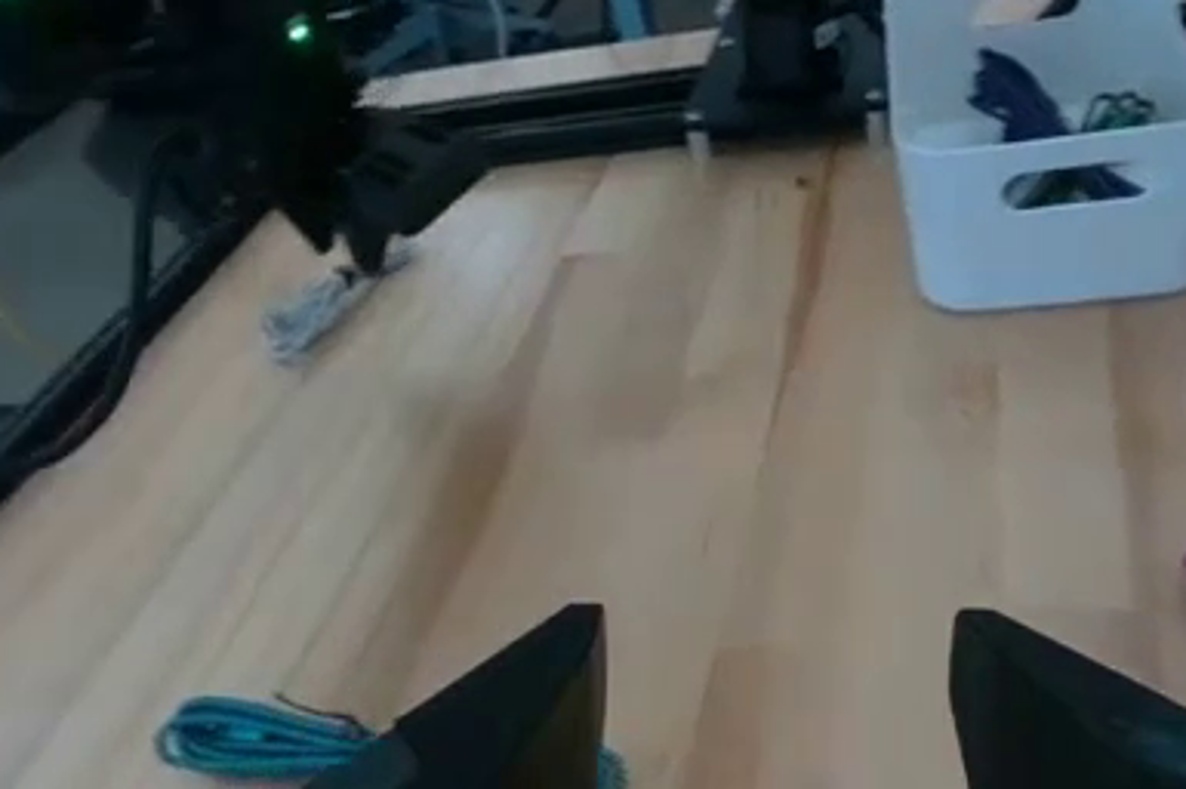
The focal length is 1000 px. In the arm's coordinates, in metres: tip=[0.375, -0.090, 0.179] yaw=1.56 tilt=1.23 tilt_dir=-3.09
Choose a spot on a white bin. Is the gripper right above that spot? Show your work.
White bin: at (1116, 248)
Going straight down, the gripper lands: below the image
Offset right in the image ≈ 0.141 m
Offset up in the image ≈ 0.309 m
Image right, in the arm's axes = (cos(yaw), sin(yaw)) = (cos(1.56), sin(1.56)) = (0.011, 1.000)
Image up, in the arm's axes = (-sin(yaw), cos(yaw)) = (-1.000, 0.011)
Move = offset right · image right + offset up · image up = 0.141 · (0.011, 1.000) + 0.309 · (-1.000, 0.011) = (-0.307, 0.144) m
Target = tip + move = (0.375, -0.090) + (-0.307, 0.144) = (0.068, 0.054) m
Length of the move = √((-0.307)² + 0.144²) = 0.339 m
Lined up (within 0.02 m)? 0.339 ≥ 0.02, so no
